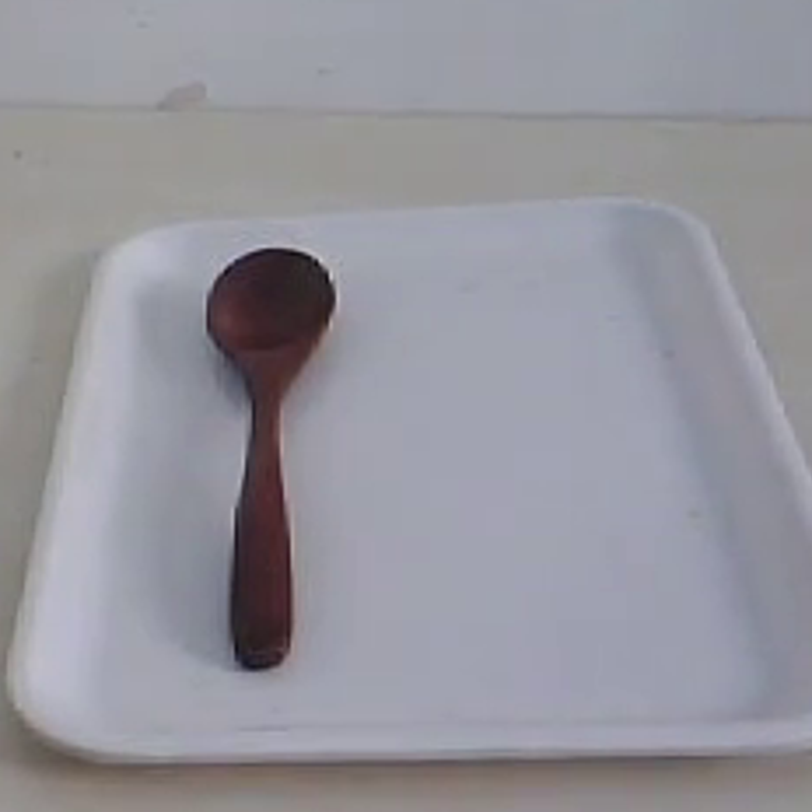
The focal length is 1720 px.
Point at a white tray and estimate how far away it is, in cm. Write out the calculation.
Location: (572, 547)
Edge pixels: (46, 488), (806, 474)
Apparent span = sqrt((806 - 46)^2 + (488 - 474)^2) = 760 px
True span ≈ 19.6 cm
Depth = focal length * true span / apparent span = 1720 * 19.6 / 760 = 44.4 cm
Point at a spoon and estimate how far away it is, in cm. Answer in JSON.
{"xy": [274, 292], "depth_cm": 52.9}
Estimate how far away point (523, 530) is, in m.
0.45
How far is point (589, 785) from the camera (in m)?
0.37
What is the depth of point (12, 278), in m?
0.59
